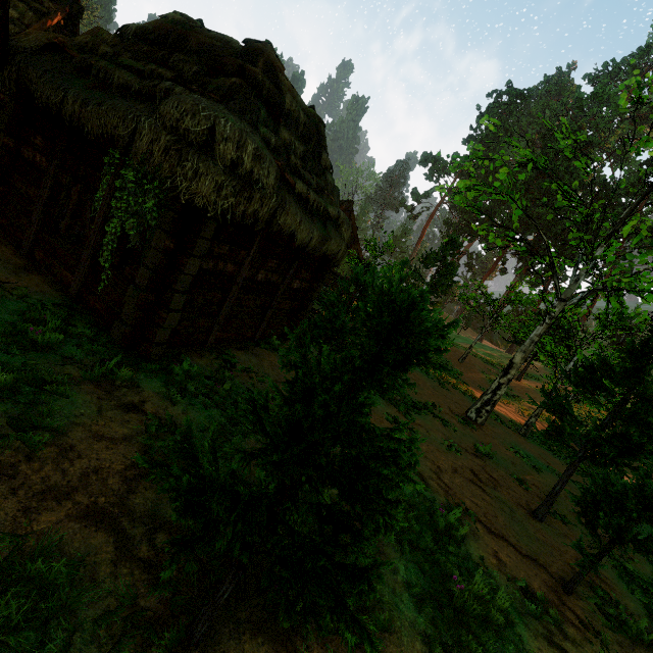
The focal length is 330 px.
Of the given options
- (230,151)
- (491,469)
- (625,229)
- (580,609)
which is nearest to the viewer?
(230,151)

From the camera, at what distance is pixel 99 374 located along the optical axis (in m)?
5.19

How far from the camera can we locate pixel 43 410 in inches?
161

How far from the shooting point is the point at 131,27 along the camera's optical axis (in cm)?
729

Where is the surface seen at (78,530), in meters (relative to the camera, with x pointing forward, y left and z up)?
(3.19, 2.43, -1.99)

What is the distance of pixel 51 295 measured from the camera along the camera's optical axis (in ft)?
22.0

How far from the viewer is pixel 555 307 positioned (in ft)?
42.3

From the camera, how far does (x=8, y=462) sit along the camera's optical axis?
339cm

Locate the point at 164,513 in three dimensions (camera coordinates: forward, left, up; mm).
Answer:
(3787, 1876, -2172)

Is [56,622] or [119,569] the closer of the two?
[56,622]

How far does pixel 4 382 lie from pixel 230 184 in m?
4.06

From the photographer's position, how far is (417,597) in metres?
4.61

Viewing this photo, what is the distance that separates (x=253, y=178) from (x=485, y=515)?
29.1 feet

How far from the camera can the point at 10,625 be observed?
2406 mm

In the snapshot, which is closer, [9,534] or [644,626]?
[9,534]

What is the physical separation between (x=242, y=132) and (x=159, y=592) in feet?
20.4

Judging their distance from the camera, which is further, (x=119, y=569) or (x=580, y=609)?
(x=580, y=609)

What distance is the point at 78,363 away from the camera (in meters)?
5.29

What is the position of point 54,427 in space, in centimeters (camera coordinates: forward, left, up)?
(395, 329, -122)

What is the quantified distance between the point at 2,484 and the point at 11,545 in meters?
0.68

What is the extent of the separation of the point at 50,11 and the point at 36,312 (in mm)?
19551

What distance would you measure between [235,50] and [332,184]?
3.87 meters

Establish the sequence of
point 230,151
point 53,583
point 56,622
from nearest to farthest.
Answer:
point 56,622
point 53,583
point 230,151
